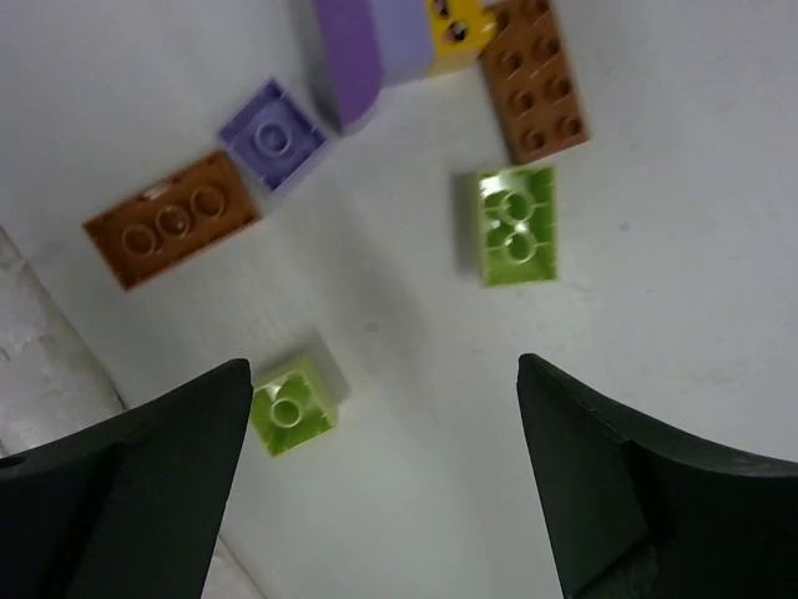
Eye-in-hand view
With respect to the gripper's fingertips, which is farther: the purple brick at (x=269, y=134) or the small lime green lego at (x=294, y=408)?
purple brick

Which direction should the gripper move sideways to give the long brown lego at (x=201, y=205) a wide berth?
right

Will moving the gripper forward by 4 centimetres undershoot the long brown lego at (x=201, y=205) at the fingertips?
yes

